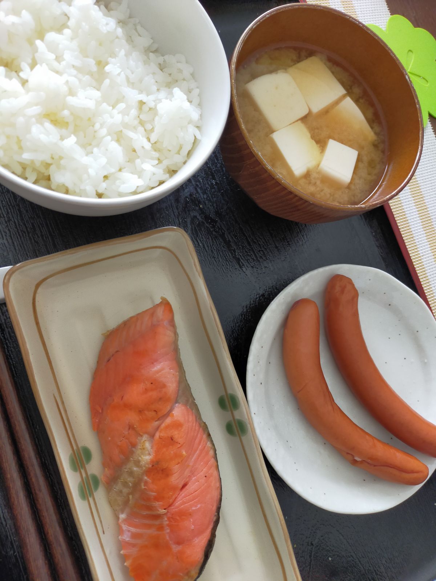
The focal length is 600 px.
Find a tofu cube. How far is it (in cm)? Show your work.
Position in the image: (278, 98)
Endpoints: (257, 77), (298, 119)
Size in pixels = sqrt((298 - 257)^2 + (119 - 77)^2) = 59 px
Physical size ≈ 2.9 cm
Depth = focal length * physical size / size in pixels = 600 * 2.9 / 59 = 29.5 cm
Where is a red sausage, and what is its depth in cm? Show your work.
Position in the image: (330, 412)
Endpoints: (285, 326), (393, 482)
Size in pixels = sqrt((393 - 285)^2 + (482 - 326)^2) = 190 px
Physical size ≈ 9.9 cm
Depth = focal length * physical size / size in pixels = 600 * 9.9 / 190 = 31.3 cm
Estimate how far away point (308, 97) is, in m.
0.311
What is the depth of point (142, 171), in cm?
26.6
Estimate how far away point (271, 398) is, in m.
0.321
